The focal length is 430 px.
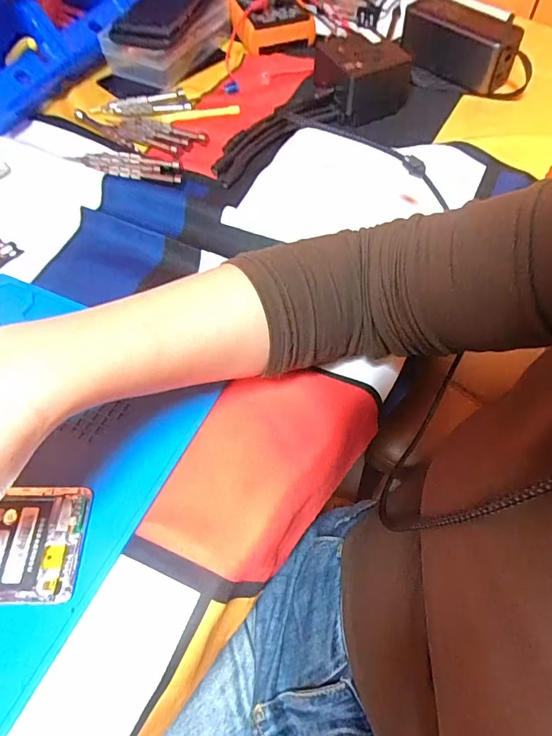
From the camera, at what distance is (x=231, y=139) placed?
1.598 ft

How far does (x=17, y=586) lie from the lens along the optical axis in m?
0.254

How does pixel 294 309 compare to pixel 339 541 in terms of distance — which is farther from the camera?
pixel 339 541

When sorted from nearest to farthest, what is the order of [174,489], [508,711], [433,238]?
1. [508,711]
2. [433,238]
3. [174,489]

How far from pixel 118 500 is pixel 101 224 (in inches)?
10.26

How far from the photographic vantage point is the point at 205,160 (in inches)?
19.17

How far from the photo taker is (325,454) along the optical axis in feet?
0.993

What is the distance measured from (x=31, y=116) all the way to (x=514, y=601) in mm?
617

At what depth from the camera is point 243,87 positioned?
0.550 m

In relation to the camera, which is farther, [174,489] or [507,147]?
[507,147]

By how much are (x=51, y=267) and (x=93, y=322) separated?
0.216m

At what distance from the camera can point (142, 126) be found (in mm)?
507

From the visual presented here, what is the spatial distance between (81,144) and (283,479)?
1.342 feet

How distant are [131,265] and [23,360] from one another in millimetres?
219

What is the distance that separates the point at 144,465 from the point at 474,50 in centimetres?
55.6

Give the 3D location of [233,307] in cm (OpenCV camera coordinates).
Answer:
(-2.3, -3.1, 25.2)

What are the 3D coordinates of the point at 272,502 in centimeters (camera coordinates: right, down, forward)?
(-0.2, 9.2, 28.1)

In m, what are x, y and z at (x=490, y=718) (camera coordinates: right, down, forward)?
(0.087, 0.143, 0.151)

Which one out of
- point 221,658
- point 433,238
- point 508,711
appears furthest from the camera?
point 221,658

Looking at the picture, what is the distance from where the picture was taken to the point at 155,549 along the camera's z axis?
268mm

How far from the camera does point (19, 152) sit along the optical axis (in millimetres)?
493

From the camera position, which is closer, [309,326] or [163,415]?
[309,326]

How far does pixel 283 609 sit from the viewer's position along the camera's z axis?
365mm
